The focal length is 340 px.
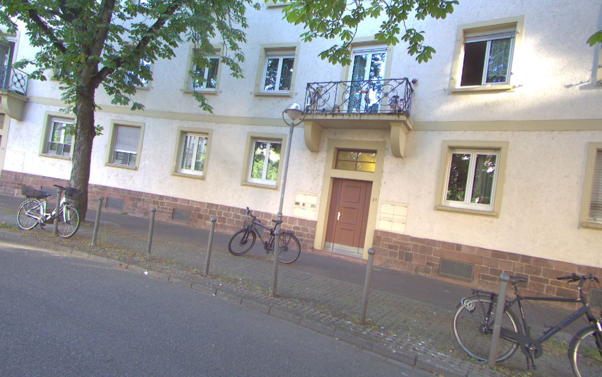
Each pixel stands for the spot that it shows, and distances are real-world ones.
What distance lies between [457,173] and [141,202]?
483 inches

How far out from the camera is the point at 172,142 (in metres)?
12.9

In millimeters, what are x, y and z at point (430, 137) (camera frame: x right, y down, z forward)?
(3519, -1333, 9251)

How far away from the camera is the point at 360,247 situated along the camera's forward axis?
10090mm

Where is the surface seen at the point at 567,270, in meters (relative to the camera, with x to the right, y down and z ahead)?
(5.76, 1.71, 7.26)

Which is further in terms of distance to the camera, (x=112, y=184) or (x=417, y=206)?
(x=112, y=184)

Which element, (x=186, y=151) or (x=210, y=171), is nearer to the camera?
(x=210, y=171)

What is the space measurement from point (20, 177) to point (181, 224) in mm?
7409

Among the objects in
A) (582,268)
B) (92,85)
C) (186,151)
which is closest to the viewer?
(582,268)

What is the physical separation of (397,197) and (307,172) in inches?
117

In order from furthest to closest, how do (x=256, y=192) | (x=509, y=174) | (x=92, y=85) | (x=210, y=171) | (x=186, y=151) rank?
1. (x=186, y=151)
2. (x=210, y=171)
3. (x=256, y=192)
4. (x=92, y=85)
5. (x=509, y=174)

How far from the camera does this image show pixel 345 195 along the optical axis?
1048cm

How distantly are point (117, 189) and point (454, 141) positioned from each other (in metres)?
12.0

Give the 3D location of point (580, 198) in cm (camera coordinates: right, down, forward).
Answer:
(607, 21, 736)

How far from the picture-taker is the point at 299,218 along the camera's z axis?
35.5ft

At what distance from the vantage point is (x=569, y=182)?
24.7ft

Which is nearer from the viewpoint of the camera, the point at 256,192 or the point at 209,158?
the point at 256,192

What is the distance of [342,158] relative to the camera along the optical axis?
1128 cm

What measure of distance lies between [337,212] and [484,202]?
4.04 m

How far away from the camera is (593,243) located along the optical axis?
712 cm

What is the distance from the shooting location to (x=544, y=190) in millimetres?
7753

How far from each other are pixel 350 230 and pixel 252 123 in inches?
193

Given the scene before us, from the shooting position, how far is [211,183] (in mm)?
12214
